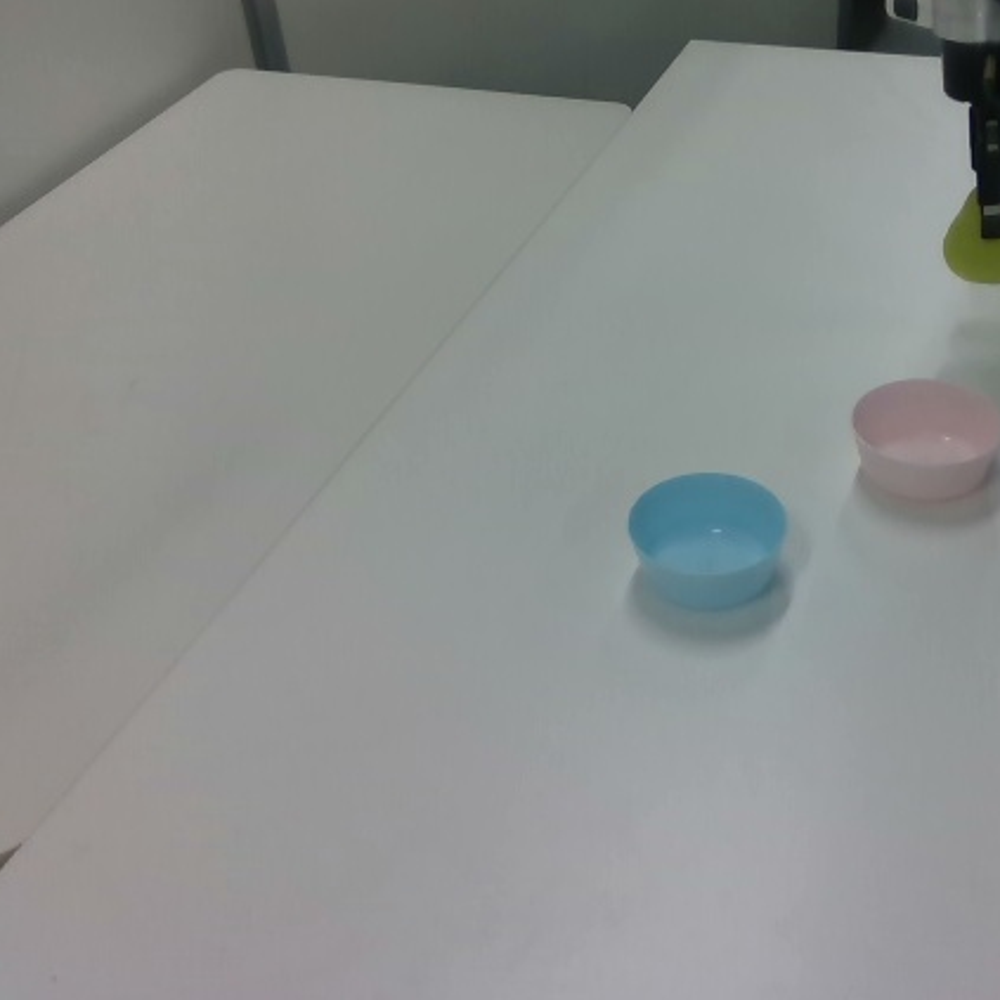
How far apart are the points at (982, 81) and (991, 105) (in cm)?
2.2
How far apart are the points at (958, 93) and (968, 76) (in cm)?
1.8
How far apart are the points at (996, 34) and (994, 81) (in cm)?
4.2
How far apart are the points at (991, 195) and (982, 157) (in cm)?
4.5
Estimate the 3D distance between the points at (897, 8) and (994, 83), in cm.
10.8
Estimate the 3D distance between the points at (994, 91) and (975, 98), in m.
0.016
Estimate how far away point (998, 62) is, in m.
1.147
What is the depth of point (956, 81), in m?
1.172
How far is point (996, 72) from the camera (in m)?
1.151
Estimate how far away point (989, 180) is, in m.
1.180
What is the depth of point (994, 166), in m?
1.169
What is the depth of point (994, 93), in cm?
116.1
